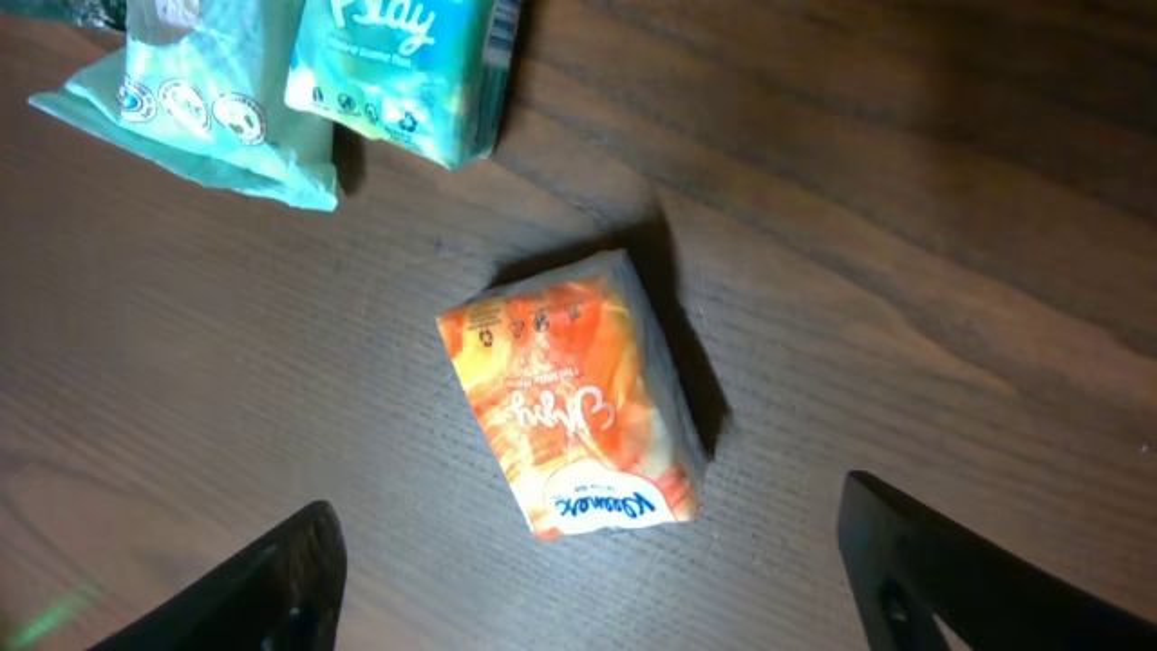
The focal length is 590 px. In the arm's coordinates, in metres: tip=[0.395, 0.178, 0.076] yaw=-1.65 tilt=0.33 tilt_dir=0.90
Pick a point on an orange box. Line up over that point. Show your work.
Orange box: pixel (561, 355)
Where the gripper would land: (636, 407)
Offset right in the picture ≈ -0.019 m
Offset up in the picture ≈ 0.014 m
Picture right, in the arm's axes = (cos(yaw), sin(yaw)) = (cos(-1.65), sin(-1.65)) = (-0.079, -0.997)
Picture up, in the arm's axes = (-sin(yaw), cos(yaw)) = (0.997, -0.079)
Move = offset right × picture right + offset up × picture up = -0.019 × (-0.079, -0.997) + 0.014 × (0.997, -0.079) = (0.015, 0.018) m
Goal = tip + move = (0.395, 0.178) + (0.015, 0.018) = (0.410, 0.196) m
Distance to move = √(0.015² + 0.018²) = 0.023 m
Already lined up (within 0.02 m)? 0.023 ≥ 0.02, so no
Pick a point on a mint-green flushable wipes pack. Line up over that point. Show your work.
Mint-green flushable wipes pack: pixel (400, 66)
Where the gripper would land: (636, 407)
Offset right in the picture ≈ -0.057 m
Offset up in the picture ≈ 0.082 m
Picture right, in the arm's axes = (cos(yaw), sin(yaw)) = (cos(-1.65), sin(-1.65)) = (-0.079, -0.997)
Picture up, in the arm's axes = (-sin(yaw), cos(yaw)) = (0.997, -0.079)
Move = offset right × picture right + offset up × picture up = -0.057 × (-0.079, -0.997) + 0.082 × (0.997, -0.079) = (0.086, 0.050) m
Goal = tip + move = (0.395, 0.178) + (0.086, 0.050) = (0.481, 0.228) m
Distance to move = √(0.086² + 0.050²) = 0.099 m
Already lined up (within 0.02 m)? 0.099 ≥ 0.02, so no
